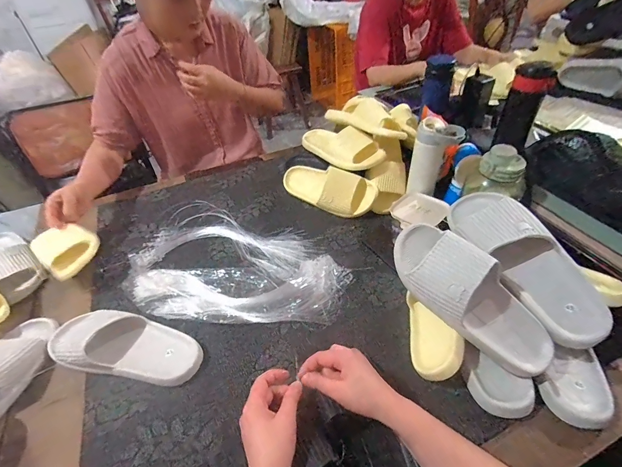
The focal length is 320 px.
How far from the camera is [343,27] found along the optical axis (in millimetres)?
2443

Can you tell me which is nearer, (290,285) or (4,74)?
(290,285)

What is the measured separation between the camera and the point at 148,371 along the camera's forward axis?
538 millimetres

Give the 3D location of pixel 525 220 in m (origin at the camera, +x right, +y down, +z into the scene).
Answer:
(0.341, -0.021, 0.515)

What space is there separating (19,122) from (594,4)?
8.663 feet

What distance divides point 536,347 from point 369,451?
0.926ft

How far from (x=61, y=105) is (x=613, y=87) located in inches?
102.69

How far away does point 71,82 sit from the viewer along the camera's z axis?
2.21 metres

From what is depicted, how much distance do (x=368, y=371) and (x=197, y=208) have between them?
2.041ft

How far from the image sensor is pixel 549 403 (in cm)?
46.3

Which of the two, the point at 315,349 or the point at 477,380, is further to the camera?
the point at 315,349

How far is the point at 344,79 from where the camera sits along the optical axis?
2684mm

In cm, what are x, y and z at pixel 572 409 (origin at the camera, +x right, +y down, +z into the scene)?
(36.5, 24.5, 45.2)

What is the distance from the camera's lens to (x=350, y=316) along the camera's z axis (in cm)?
60.2

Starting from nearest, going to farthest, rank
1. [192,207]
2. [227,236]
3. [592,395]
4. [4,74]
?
[592,395]
[227,236]
[192,207]
[4,74]

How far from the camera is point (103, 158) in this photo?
86.1 centimetres

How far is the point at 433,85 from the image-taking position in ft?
2.66

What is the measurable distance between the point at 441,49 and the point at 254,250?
46.87 inches

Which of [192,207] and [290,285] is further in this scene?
[192,207]

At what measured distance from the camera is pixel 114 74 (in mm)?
846

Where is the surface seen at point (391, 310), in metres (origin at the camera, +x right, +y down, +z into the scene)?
(0.154, 0.147, 0.620)

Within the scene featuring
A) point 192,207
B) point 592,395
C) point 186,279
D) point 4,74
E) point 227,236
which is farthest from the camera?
point 4,74

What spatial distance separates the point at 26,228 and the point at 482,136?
1.22 m
